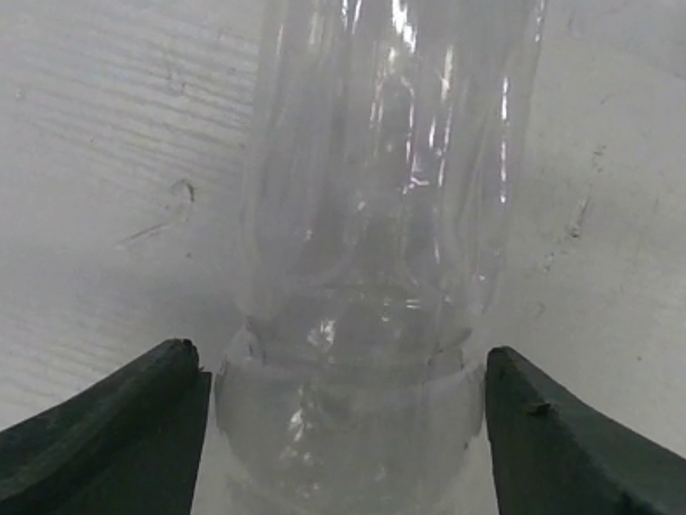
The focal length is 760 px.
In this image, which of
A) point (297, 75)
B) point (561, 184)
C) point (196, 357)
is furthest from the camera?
point (561, 184)

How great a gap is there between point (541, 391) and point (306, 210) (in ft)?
0.228

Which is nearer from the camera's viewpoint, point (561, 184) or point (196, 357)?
point (196, 357)

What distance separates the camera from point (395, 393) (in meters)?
0.159

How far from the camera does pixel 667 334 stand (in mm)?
196

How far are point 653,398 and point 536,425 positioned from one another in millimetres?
111

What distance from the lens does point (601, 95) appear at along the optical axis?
187mm

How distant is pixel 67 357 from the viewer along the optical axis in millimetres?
185

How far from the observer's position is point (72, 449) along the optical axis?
90 mm

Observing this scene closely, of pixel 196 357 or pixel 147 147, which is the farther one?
pixel 147 147

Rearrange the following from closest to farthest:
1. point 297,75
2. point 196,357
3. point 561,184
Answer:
point 196,357
point 297,75
point 561,184

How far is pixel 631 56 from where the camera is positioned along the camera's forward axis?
0.613 feet

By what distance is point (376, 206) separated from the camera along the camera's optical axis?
6.47 inches

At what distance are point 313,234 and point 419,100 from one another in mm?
39

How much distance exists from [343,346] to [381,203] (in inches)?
1.27

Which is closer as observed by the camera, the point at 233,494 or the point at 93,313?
the point at 233,494

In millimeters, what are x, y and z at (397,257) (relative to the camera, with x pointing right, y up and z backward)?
(12, 0, -164)

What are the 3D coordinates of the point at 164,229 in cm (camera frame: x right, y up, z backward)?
(-4.3, 0.7, -18.3)

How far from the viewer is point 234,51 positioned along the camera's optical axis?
18.0 cm

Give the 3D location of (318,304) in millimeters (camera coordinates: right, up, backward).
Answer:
(-5, -10, -159)

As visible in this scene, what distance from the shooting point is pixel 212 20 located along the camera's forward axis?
0.586 feet

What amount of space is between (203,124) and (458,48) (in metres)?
0.062
